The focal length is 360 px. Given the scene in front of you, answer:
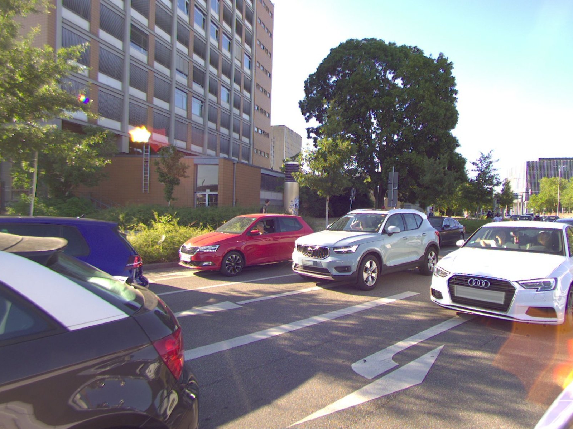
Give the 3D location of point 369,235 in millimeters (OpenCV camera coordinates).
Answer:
(1699, 422, 7232)

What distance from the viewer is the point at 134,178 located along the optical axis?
29086 mm

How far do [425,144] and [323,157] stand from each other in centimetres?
1994

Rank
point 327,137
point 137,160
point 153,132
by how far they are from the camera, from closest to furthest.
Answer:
point 327,137, point 137,160, point 153,132

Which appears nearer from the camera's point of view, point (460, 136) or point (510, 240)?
point (510, 240)

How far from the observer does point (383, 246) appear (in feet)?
24.2

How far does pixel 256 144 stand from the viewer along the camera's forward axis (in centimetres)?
6117

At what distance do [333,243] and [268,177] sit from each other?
93.9 feet

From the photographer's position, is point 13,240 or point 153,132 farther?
point 153,132

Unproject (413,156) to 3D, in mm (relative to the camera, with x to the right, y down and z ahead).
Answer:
(10838, -4772, 29946)

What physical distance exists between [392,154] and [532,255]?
2829cm

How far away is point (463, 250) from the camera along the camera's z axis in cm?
561

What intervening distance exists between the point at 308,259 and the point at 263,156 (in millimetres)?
57729

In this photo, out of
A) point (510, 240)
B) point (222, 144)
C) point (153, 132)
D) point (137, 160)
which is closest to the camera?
point (510, 240)

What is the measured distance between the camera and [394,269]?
7.71 metres

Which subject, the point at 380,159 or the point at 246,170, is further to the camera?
the point at 380,159

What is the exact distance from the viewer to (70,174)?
25976 mm

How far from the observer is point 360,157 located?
34186 mm

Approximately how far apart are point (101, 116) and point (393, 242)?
7469 millimetres

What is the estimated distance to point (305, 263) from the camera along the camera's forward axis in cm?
721

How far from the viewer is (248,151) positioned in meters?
58.6

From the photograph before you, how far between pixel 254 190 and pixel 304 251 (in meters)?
25.0

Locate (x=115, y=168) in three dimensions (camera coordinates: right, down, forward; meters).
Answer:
(-14.04, -3.69, 29.48)
